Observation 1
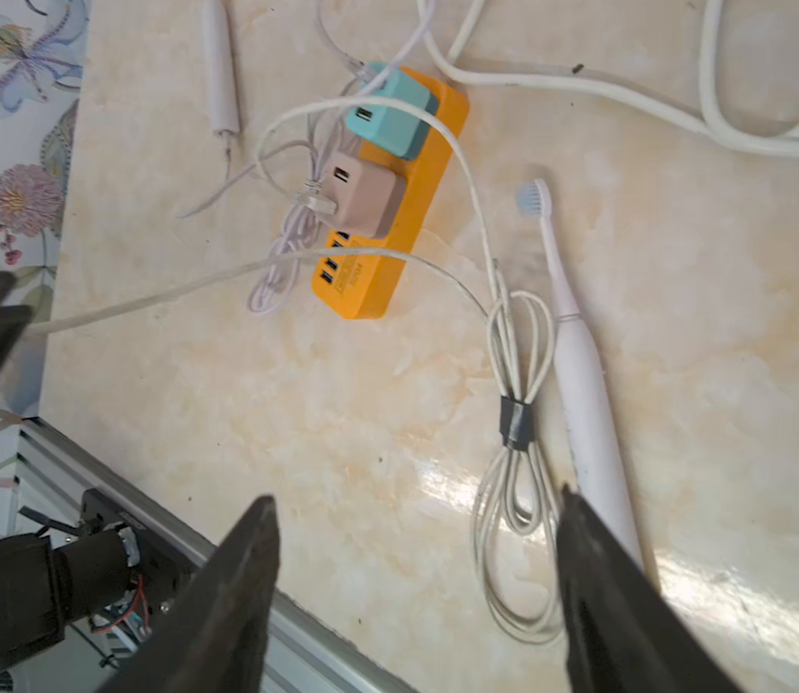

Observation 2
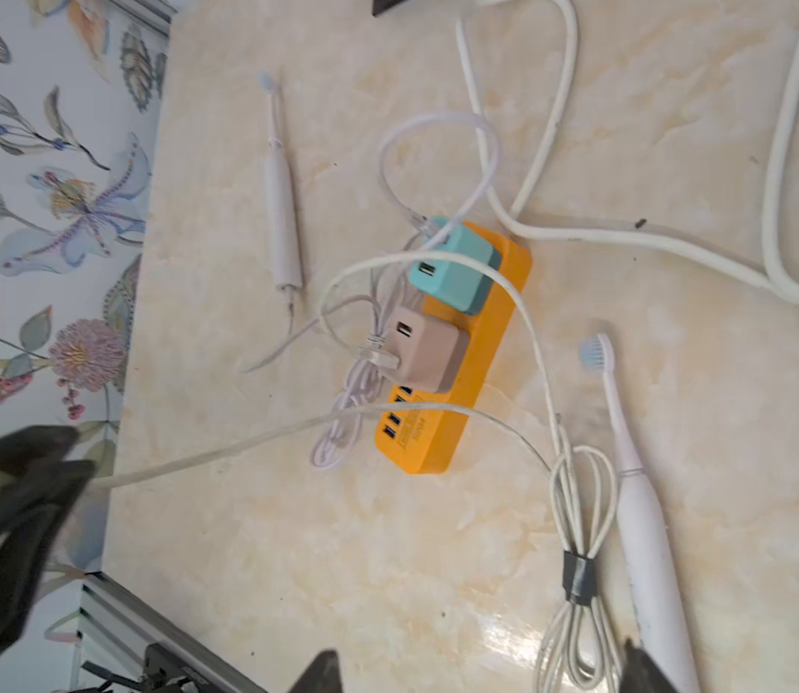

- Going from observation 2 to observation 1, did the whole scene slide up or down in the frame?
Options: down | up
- up
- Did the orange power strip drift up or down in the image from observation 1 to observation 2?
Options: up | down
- down
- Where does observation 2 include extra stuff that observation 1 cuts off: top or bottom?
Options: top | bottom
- top
